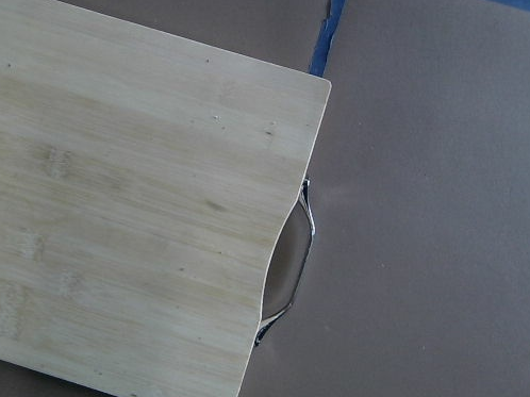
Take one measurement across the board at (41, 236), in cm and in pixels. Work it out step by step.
Physical size ≈ 24.2 cm
Edges: (5, 360), (107, 16)
Size in the image = sqrt((107 - 5)^2 + (360 - 16)^2) = 359 px
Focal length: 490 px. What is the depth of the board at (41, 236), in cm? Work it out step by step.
Distance = focal length * physical size / size in the image = 490 * 24.2 / 359 = 33.0 cm
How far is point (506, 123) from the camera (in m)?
0.327
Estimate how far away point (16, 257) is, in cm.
33.1
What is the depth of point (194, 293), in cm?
32.7
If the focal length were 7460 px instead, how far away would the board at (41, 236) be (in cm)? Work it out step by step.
Distance = focal length * physical size / size in the image = 7460 * 24.2 / 359 = 502.9 cm
